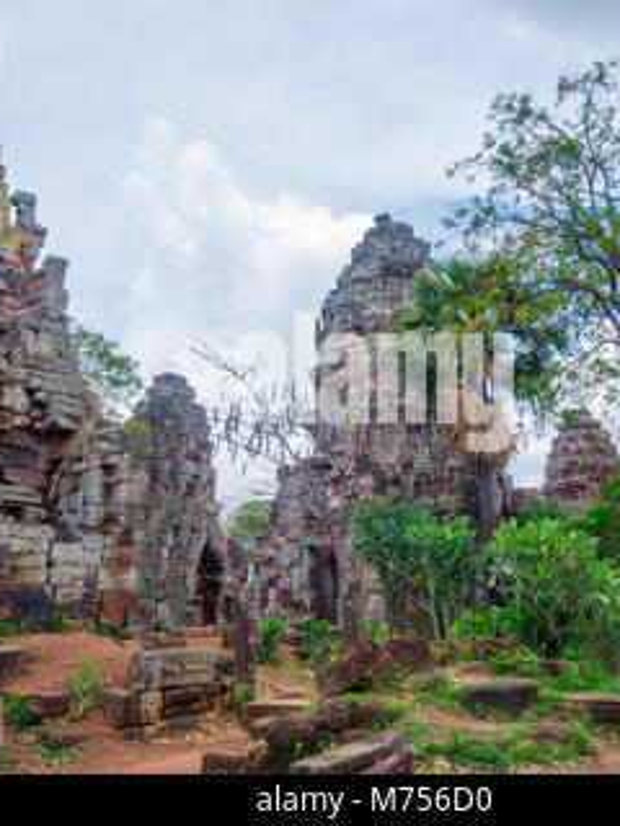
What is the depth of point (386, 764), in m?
4.355
